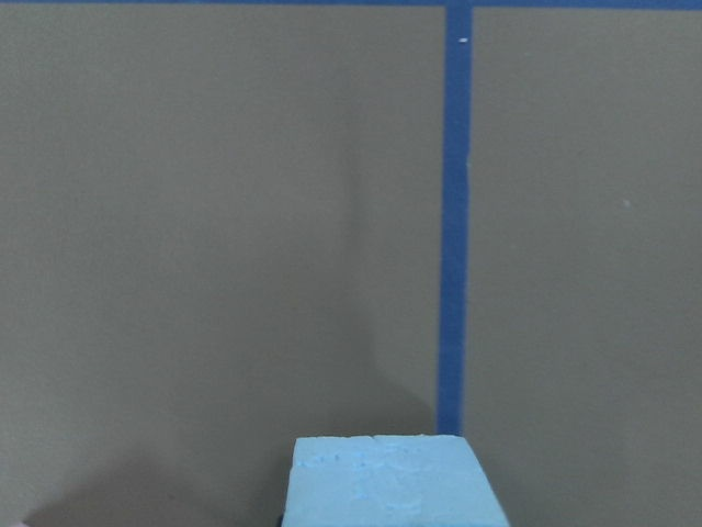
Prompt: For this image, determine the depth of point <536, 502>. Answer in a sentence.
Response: The camera is 19.6 centimeters from point <536, 502>.

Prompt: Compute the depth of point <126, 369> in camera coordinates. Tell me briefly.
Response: Looks like 19.2 centimeters.

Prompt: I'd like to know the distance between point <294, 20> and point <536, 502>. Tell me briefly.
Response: Best guess: 20.3 centimeters.

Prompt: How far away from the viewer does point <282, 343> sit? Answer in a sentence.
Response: It's about 19.2 centimeters away.

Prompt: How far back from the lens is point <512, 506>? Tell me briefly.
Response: Depth: 19.6 centimeters.

